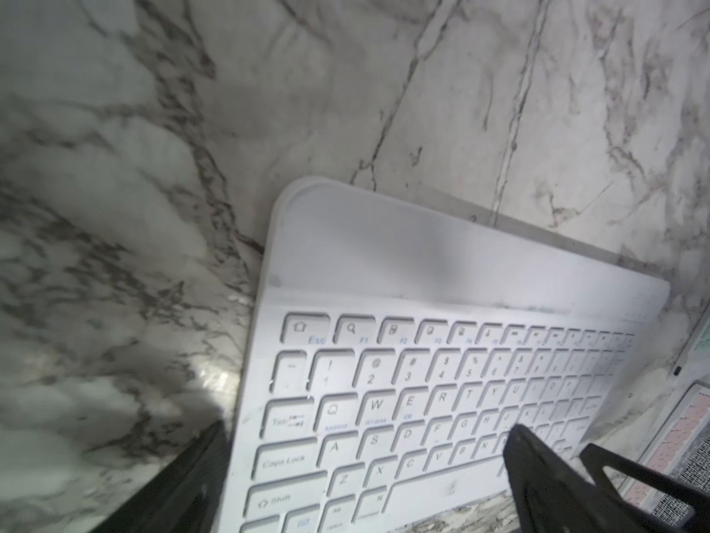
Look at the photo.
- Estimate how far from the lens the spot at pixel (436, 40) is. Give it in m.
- Roughly 0.078 meters.
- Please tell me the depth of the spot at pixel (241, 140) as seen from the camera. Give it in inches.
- About 2.7 inches from the camera.
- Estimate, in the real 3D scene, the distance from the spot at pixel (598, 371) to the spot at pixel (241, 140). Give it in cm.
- I'd say 23.4 centimeters.
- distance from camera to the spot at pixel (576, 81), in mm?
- Its depth is about 100 millimeters.
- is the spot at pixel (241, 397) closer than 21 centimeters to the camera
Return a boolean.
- true
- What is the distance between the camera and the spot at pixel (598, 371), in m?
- Around 0.186 meters.
